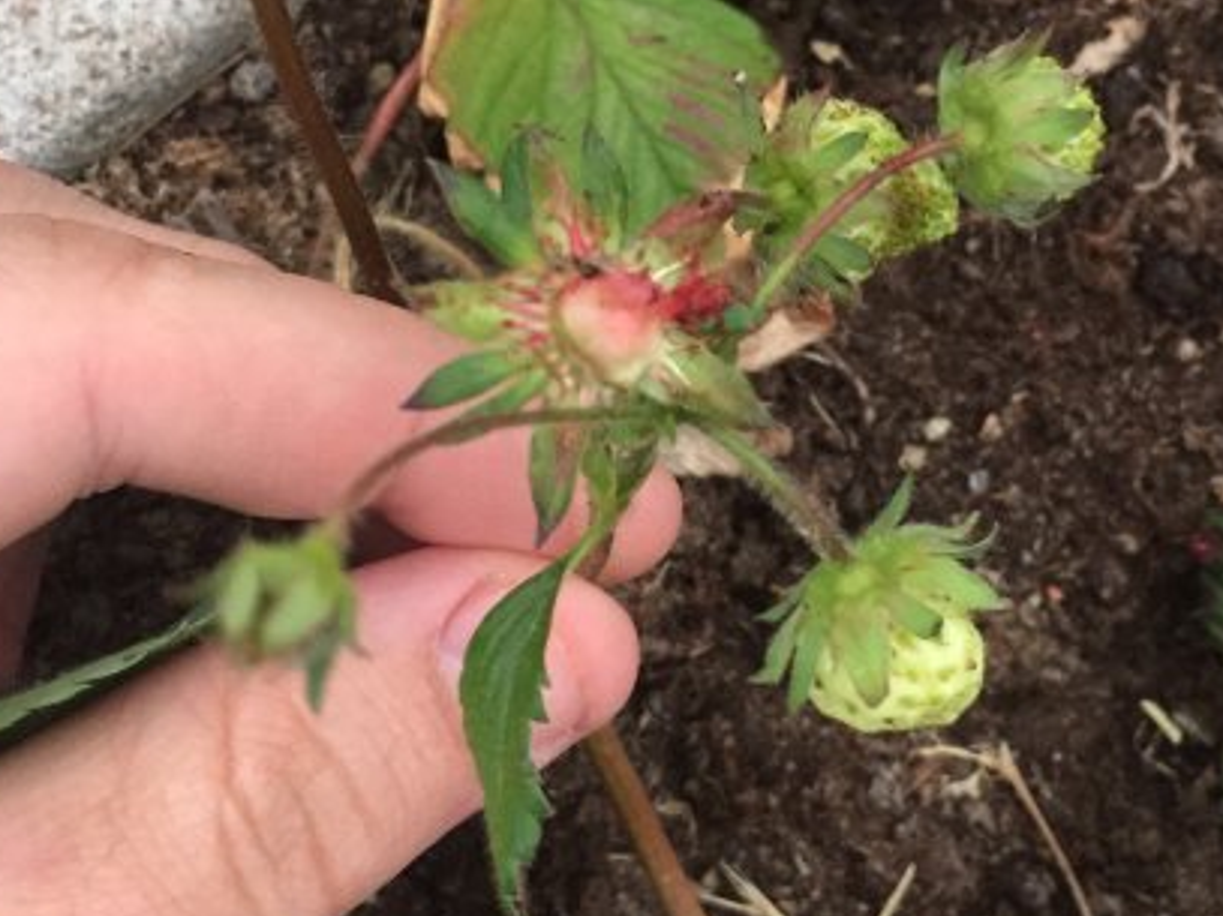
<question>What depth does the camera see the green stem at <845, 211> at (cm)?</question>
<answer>roughly 31.4 cm</answer>
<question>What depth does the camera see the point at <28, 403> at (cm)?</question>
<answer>roughly 33.7 cm</answer>
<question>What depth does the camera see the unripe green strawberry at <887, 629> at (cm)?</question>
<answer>roughly 31.3 cm</answer>
